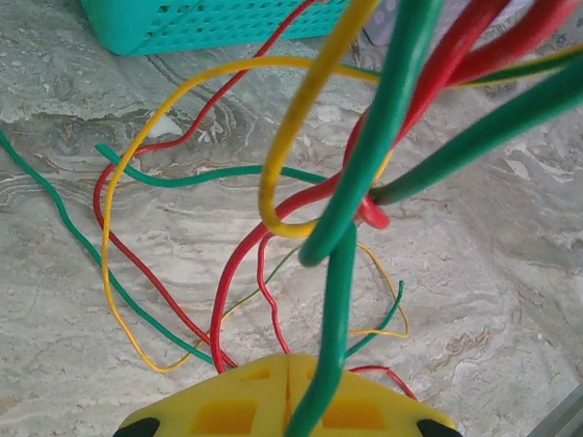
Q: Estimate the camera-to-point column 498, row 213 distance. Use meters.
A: 0.385
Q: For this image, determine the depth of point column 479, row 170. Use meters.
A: 0.393
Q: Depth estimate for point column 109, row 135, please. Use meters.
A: 0.232
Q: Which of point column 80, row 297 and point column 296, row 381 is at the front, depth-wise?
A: point column 296, row 381
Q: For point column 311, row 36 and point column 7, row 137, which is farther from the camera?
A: point column 311, row 36
